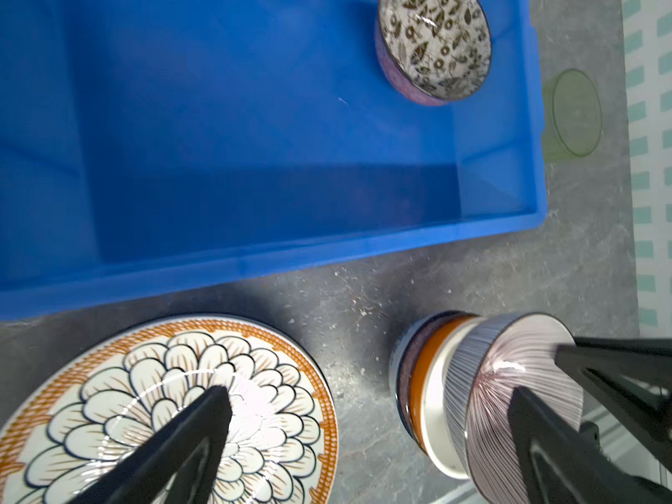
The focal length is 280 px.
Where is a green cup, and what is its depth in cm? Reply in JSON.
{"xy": [573, 109], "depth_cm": 28.2}
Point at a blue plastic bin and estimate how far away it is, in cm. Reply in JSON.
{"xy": [189, 144], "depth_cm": 22.2}
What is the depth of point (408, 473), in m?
0.306
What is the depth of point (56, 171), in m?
0.166
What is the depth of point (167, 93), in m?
0.216
